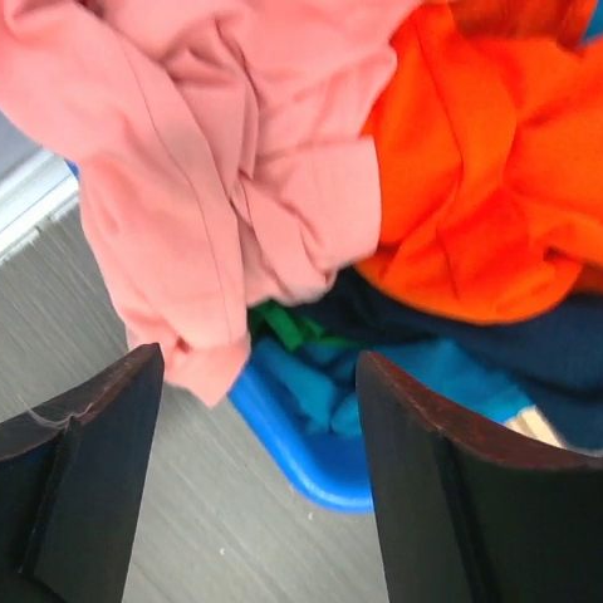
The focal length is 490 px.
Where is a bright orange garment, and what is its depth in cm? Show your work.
Position in the image: (523, 151)
Endpoints: (510, 321), (523, 38)
Span in pixels = sqrt((523 - 510)**2 + (321 - 38)**2) = 283 px
Physical span ~ 12.1 cm
Distance = focal length * physical span / span in pixels = 490 * 12.1 / 283 = 21.0 cm
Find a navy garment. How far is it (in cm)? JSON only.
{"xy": [587, 358], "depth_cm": 20.8}
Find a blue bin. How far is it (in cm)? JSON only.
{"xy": [324, 465], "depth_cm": 25.3}
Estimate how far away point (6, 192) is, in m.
0.355
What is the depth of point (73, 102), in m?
0.174
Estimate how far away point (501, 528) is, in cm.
6.1
